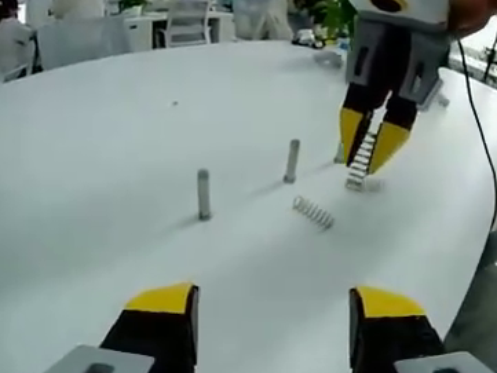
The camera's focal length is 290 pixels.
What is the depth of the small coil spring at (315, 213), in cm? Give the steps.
Physical size ≈ 5.4 cm
Opposite edges: (295, 200), (332, 225)
Size in pixels = √((332 − 295)² + (225 − 200)²) = 45 px
Distance = focal length × physical size / size in pixels = 290 × 5.4 / 45 = 34.8 cm
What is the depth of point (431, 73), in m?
0.19
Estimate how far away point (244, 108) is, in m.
0.59
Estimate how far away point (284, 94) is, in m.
0.70
